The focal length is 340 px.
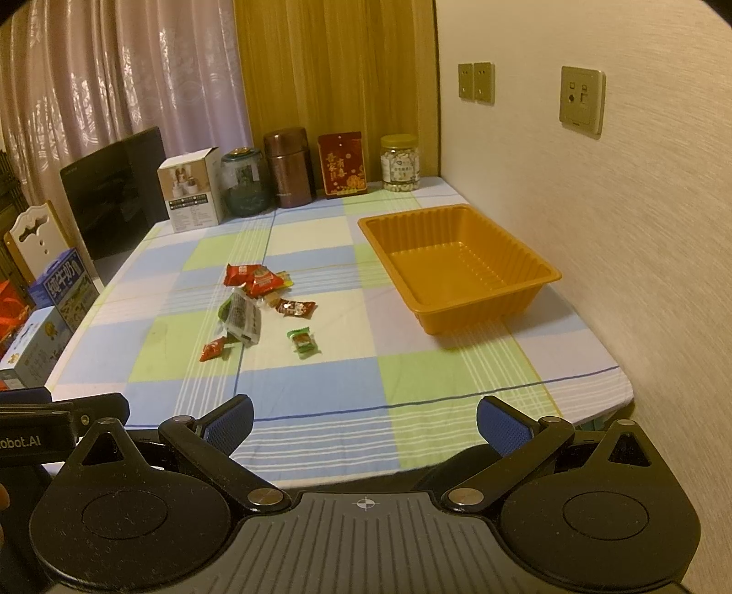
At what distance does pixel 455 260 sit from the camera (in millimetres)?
556

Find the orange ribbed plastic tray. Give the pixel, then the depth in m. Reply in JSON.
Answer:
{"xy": [462, 274], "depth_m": 0.522}

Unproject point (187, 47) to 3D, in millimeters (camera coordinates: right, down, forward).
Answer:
(-854, -1325, 1124)

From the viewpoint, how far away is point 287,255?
2.050ft

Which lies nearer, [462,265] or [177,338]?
[177,338]

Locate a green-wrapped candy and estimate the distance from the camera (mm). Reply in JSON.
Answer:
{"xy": [302, 343], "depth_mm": 416}

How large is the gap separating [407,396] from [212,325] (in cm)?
31.1

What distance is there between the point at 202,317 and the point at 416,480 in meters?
0.394

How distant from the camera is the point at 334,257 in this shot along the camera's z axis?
60.0 cm

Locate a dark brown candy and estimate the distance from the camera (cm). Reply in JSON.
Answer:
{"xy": [295, 309], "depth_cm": 47.4}

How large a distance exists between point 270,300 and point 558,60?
1.816 feet

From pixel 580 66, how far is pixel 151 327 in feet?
2.422

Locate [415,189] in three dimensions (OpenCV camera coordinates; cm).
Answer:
(13.7, -33.0, 83.5)

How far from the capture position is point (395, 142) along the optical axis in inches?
30.06

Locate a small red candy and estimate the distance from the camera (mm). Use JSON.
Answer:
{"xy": [214, 350], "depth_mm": 422}

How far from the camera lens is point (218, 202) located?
77.4 cm

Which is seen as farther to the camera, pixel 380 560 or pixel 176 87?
pixel 176 87

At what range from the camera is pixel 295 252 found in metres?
0.631

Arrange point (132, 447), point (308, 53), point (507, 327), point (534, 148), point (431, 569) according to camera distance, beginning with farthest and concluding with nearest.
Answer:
point (308, 53), point (534, 148), point (507, 327), point (132, 447), point (431, 569)

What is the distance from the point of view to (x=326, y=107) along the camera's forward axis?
0.761 metres

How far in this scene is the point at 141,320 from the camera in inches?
19.92
